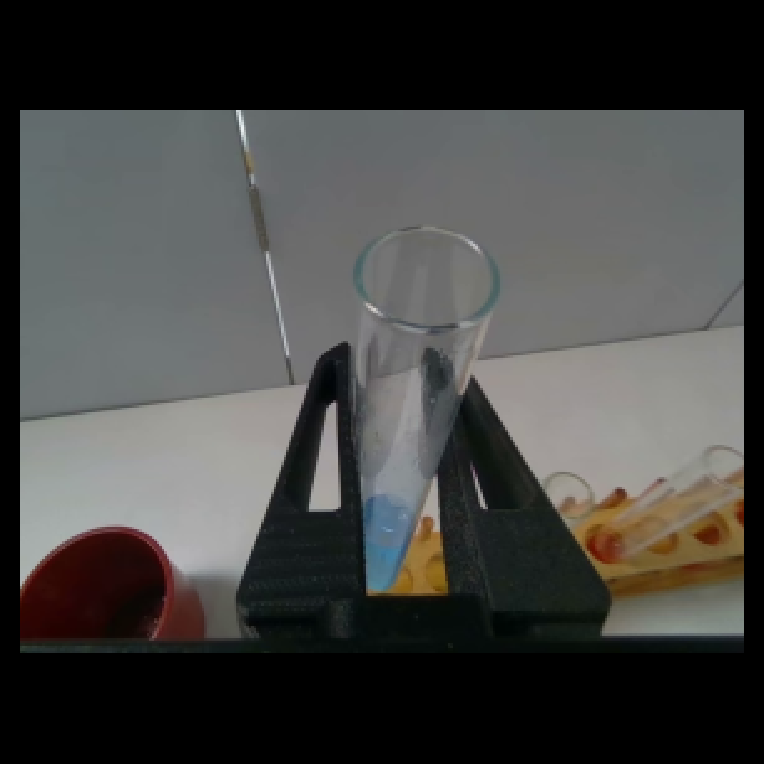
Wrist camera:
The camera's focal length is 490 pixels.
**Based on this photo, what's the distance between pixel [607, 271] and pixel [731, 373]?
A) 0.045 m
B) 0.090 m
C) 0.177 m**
C

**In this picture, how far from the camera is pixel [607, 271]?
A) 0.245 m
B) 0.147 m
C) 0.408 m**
C

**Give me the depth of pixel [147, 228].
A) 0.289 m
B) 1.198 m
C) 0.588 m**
A

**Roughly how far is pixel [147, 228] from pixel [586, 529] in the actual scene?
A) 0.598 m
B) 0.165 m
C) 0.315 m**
C

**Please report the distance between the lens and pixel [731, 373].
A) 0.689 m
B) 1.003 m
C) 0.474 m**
C

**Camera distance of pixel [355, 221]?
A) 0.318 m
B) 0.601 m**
A

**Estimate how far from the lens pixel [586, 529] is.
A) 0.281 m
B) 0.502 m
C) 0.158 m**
A

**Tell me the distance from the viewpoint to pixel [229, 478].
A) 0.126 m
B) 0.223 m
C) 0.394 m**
C

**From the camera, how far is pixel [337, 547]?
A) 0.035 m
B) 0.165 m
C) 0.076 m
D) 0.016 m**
C

